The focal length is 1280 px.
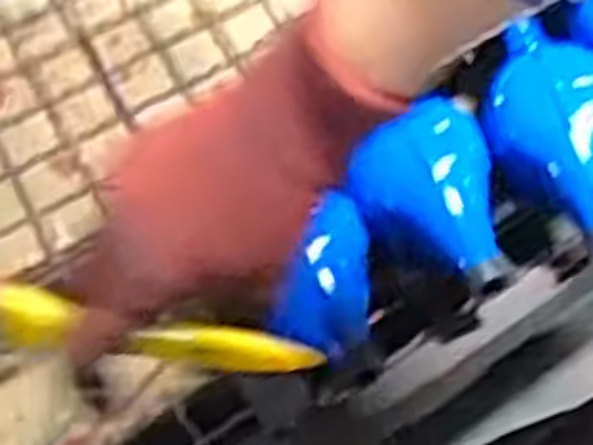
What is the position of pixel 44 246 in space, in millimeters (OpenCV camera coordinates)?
(-138, 12, 735)

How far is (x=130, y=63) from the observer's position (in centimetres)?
79.6

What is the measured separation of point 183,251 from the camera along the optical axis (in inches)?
18.94

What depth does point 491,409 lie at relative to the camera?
82.8 cm

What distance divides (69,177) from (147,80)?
0.258ft

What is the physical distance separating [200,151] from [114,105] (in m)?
0.313

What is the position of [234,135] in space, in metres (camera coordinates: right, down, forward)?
(-0.022, -0.032, 0.477)

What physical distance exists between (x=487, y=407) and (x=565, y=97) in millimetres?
213

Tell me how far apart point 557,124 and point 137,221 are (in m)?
0.342

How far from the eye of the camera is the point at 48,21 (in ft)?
2.704

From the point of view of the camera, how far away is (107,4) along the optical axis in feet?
2.707

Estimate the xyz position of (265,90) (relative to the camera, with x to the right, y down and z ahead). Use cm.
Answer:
(-1.1, -4.9, 47.3)

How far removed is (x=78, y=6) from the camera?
0.827m

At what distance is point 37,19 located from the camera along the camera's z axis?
828 mm

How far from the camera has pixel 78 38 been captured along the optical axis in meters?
0.813

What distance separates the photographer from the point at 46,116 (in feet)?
2.566

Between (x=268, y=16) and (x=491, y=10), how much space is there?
34.9 cm
